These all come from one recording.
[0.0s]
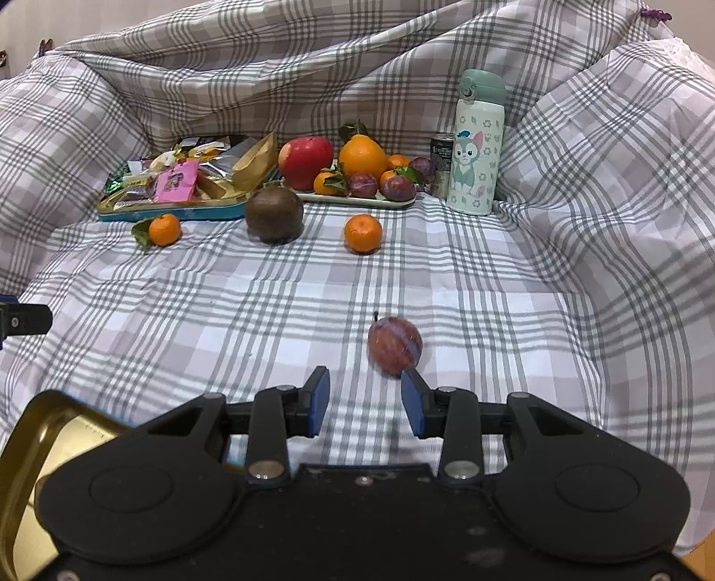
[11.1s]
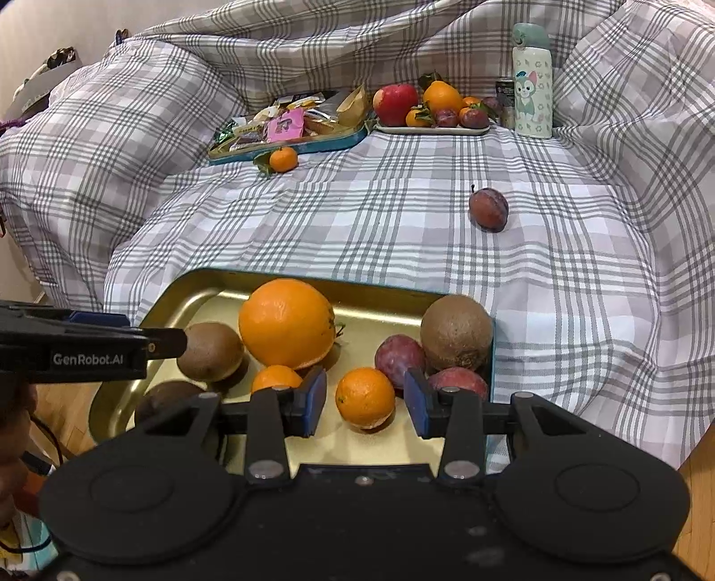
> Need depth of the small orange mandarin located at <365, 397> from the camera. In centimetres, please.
About 20.4 cm
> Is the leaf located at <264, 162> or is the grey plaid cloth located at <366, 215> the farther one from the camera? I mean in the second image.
The leaf
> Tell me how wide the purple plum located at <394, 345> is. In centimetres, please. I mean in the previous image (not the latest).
About 4.0 cm
